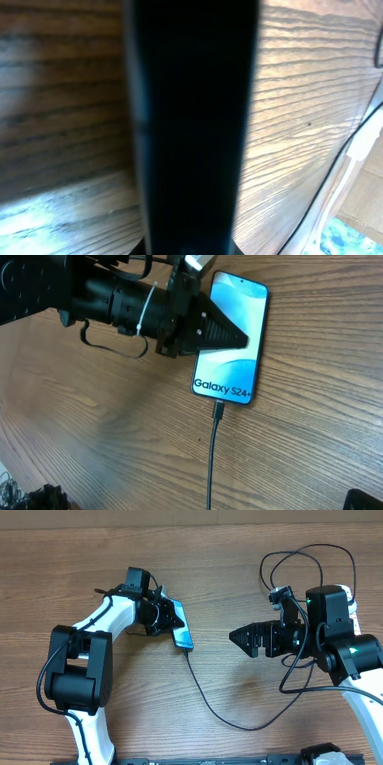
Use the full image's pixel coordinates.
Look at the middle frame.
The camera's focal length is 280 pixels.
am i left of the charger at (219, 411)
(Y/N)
Y

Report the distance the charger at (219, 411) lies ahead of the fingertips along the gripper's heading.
Estimated 24.1 cm.

